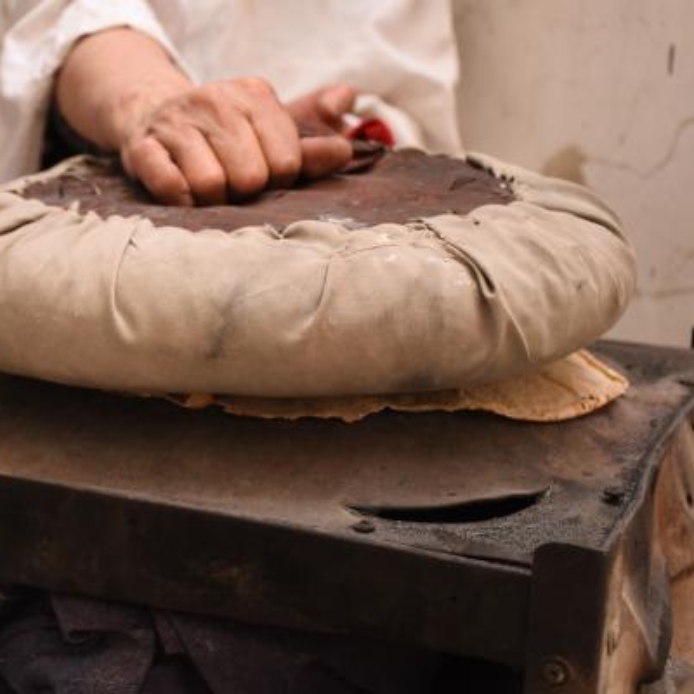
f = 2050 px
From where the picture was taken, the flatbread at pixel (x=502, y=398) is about 1.177 m away.
